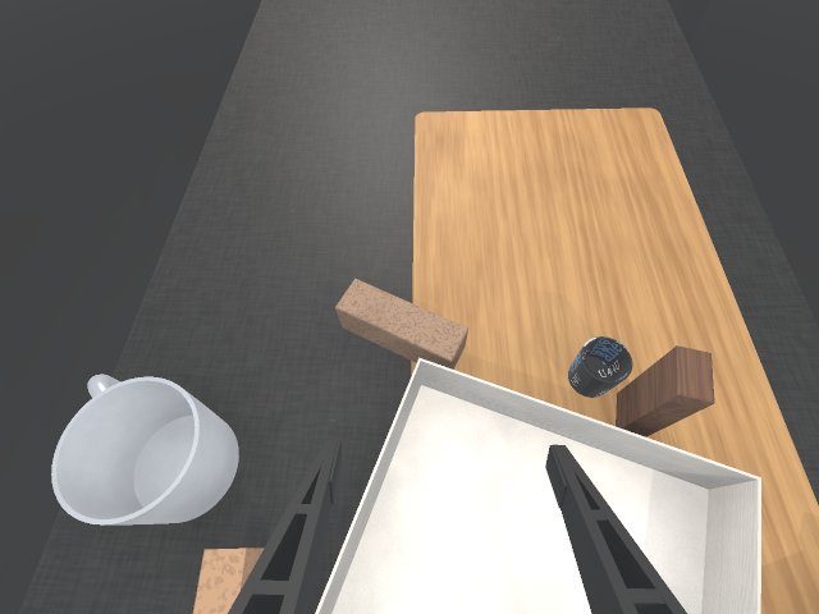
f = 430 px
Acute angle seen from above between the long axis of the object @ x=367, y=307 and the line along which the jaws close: 27°
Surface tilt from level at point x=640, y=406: 90°
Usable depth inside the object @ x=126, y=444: 6 cm
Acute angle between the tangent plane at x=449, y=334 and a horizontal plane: 0°
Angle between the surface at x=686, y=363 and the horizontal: 1°
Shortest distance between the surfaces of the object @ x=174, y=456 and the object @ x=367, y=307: 10 cm
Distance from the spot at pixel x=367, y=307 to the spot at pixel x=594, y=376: 15 cm
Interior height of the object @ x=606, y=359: 3 cm
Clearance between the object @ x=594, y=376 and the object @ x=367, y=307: 7 cm
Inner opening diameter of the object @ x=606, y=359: 3 cm
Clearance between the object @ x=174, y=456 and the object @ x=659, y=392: 24 cm
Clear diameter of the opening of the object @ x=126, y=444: 7 cm
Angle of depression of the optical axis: 61°
